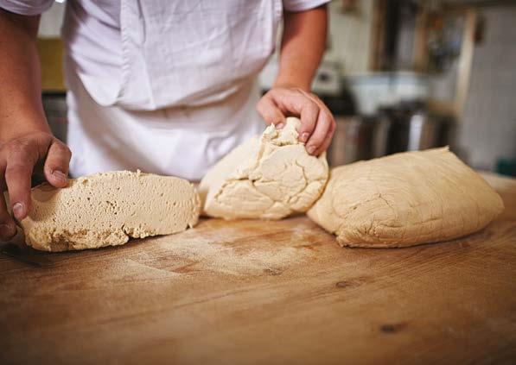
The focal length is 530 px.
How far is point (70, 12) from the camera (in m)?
0.816
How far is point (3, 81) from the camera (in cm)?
69.1
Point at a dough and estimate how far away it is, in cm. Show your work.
Pixel: (404, 201)
Endpoints: (309, 210), (496, 194)
Span in pixels = √((496 − 309)² + (210 − 194)²) = 188 px
True span ≈ 25.0 cm
Depth = focal length × true span ÷ span in pixels = 530 × 25.0 ÷ 188 = 70.5 cm
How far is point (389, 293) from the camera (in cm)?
56.8
